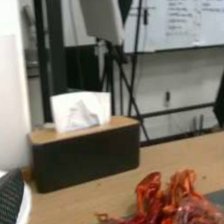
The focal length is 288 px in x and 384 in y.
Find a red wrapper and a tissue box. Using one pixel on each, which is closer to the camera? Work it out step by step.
Red wrapper: at (155, 223), depth ~ 41.0 cm
Tissue box: at (84, 152), depth ~ 56.3 cm
Depths: 41.0 < 56.3
Closer: red wrapper
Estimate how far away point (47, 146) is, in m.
0.530
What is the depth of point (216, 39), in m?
2.779
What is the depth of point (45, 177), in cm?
54.3
